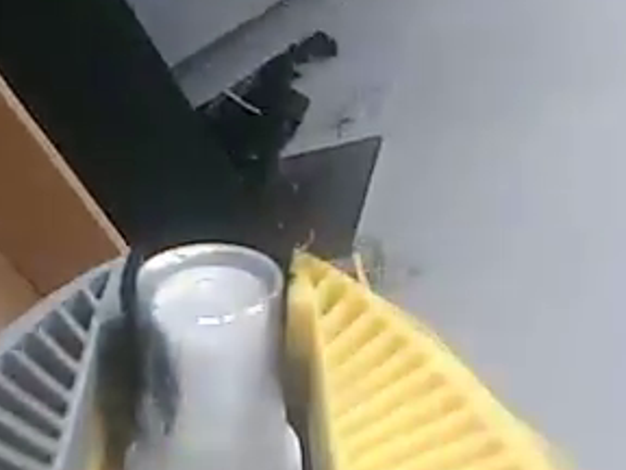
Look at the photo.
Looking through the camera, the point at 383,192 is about 1293 mm away.
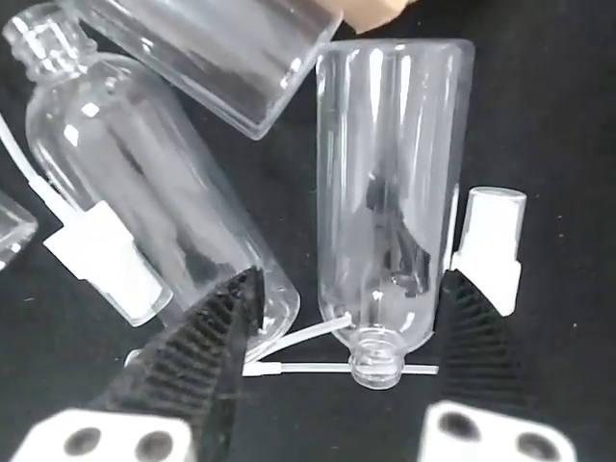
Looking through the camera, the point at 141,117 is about 137 mm away.
